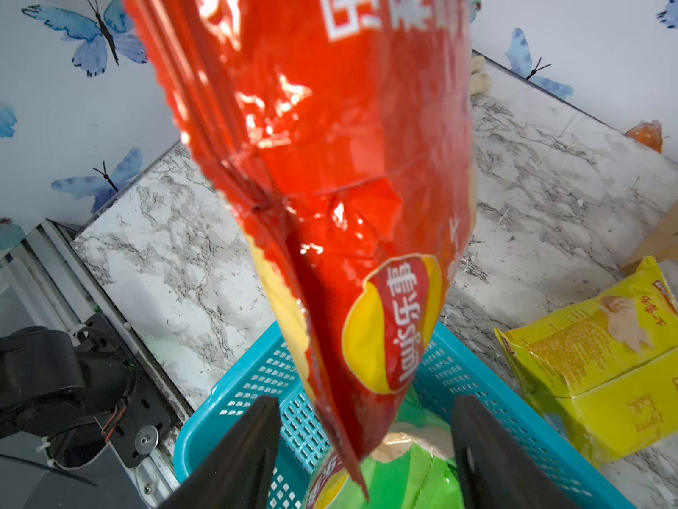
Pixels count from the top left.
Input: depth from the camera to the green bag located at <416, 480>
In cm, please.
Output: approx. 16.9 centimetres
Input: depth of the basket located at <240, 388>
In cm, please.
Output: approx. 29.5 centimetres
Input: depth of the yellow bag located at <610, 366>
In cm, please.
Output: approx. 27.2 centimetres
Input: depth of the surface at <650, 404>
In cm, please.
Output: approx. 26.3 centimetres
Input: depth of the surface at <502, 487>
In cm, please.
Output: approx. 6.2 centimetres
